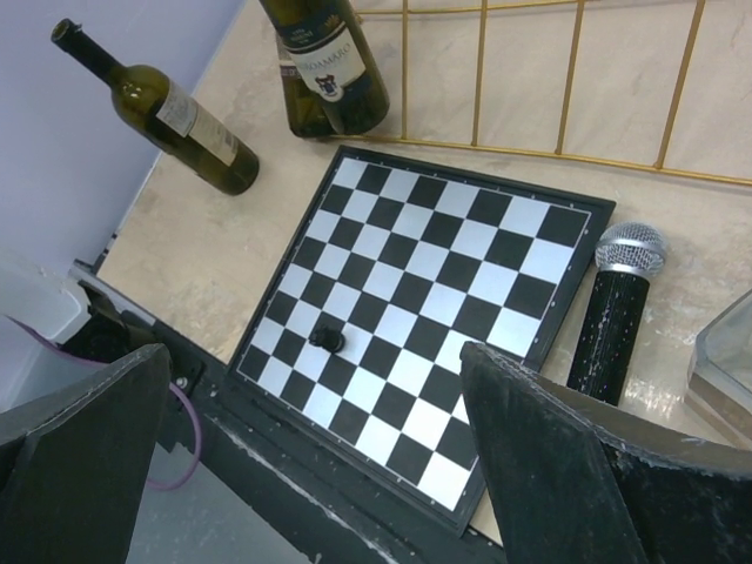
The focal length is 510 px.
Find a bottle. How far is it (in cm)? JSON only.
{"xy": [155, 106], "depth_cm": 57.4}
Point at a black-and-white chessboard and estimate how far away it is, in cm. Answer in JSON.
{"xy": [440, 253], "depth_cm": 51.1}
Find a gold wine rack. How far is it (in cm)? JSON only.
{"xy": [737, 181], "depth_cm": 40.1}
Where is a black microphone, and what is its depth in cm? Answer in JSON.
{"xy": [630, 255], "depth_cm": 39.7}
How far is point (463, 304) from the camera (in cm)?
48.1
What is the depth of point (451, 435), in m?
0.45
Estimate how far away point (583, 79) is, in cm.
51.3
